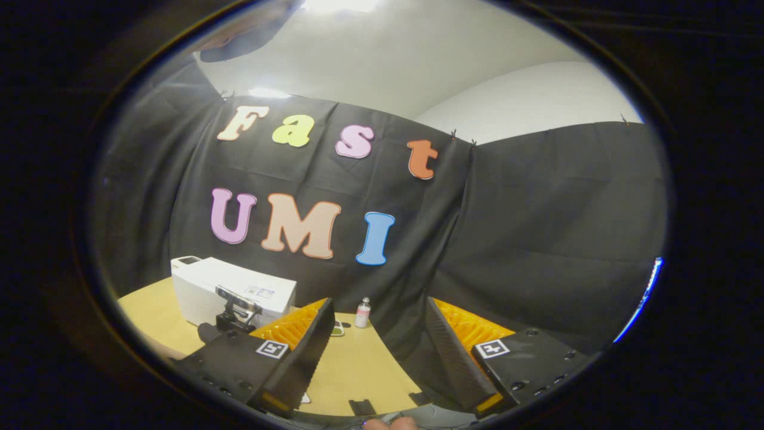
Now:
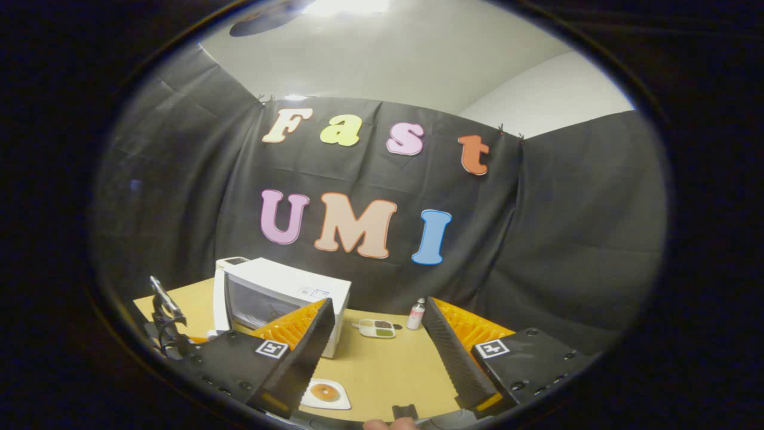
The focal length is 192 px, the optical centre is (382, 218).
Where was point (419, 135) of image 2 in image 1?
[368, 138]
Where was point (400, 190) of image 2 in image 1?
[345, 192]
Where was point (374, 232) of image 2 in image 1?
[318, 233]
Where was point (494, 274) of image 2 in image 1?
[439, 275]
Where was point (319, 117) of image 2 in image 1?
[274, 116]
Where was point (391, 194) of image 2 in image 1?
[336, 196]
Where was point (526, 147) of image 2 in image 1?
[476, 153]
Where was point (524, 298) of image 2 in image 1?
[469, 298]
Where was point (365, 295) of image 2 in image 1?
[310, 294]
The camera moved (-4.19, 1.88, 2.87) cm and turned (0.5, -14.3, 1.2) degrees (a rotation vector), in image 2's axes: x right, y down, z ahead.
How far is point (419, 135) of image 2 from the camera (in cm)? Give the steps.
In image 1: (368, 138)
Lens distortion: too large to triangulate
Depth ≈ 98.8 cm
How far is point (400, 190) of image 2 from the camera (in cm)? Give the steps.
In image 1: (345, 192)
Lens distortion: small
With the camera's turn undone = (345, 192) rotated by (-0.5, 14.3, -1.2) degrees = (393, 194)
Disparity in x = 393 - 400 = -7 px, too small to triangulate
Depth ≈ 96.5 cm
